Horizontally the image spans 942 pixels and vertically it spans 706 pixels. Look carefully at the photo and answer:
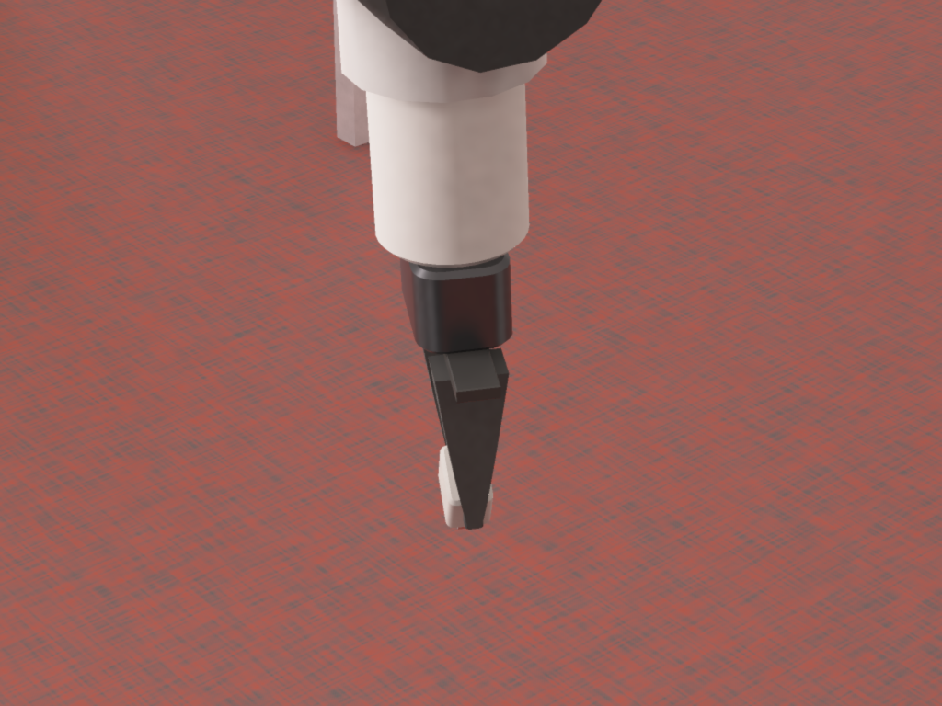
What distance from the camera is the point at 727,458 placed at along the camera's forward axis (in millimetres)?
2710

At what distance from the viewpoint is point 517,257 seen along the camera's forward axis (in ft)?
10.266

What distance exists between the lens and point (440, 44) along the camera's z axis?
846 mm

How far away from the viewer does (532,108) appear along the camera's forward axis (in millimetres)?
3537

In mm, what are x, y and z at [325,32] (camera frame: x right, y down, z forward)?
(-233, -512, 3788)

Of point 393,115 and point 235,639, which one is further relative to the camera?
point 235,639

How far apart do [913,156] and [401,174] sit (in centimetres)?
257.9

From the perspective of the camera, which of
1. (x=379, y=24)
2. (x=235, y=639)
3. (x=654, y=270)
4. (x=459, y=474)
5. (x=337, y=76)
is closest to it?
(x=379, y=24)

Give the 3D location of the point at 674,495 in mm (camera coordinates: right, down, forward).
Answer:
(227, 159, 2644)

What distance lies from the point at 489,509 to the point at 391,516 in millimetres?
1599

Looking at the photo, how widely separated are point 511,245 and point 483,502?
11.9 centimetres

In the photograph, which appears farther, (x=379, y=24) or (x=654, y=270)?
(x=654, y=270)

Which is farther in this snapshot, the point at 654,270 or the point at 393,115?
the point at 654,270

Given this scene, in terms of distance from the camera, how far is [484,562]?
253.2cm

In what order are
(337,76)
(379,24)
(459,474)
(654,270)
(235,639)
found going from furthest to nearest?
(337,76) → (654,270) → (235,639) → (459,474) → (379,24)

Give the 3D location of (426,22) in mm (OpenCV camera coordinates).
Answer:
(-16, -117, 839)

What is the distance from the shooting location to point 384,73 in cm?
88.5

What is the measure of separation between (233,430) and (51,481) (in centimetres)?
22.2

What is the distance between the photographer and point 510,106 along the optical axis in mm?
908

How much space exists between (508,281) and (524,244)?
7.300 feet

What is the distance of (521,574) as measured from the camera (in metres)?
2.513

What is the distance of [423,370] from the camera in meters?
2.878

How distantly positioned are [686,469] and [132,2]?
5.288ft
